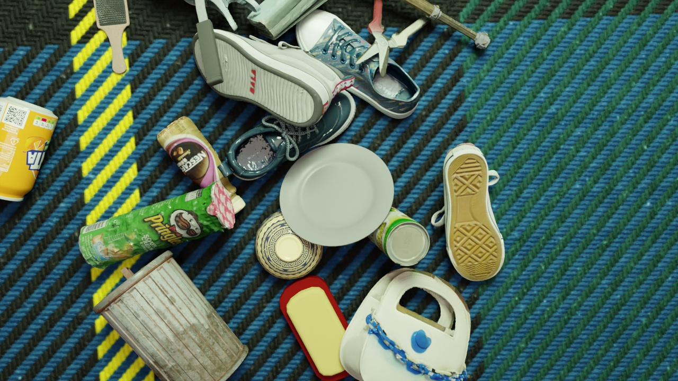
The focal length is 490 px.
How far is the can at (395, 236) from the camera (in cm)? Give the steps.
Edge pixels: (381, 223), (424, 257)
Real size parallel to the image plane ≈ 8.3 cm
Size in pixels = √((424 - 381)² + (257 - 223)²) = 55 px
Depth = focal length × real size / size in pixels = 490 × 8.3 / 55 = 73.9 cm
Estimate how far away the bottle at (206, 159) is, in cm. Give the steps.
Edge pixels: (169, 124), (238, 212)
Real size parallel to the image plane ≈ 17.3 cm
Size in pixels = √((238 - 169)² + (212 - 124)²) = 112 px
Depth = focal length × real size / size in pixels = 490 × 17.3 / 112 = 75.7 cm
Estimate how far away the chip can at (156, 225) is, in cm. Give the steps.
Edge pixels: (80, 250), (232, 202)
Real size parallel to the image plane ≈ 23.8 cm
Size in pixels = √((232 - 80)² + (250 - 202)²) = 159 px
Depth = focal length × real size / size in pixels = 490 × 23.8 / 159 = 73.3 cm
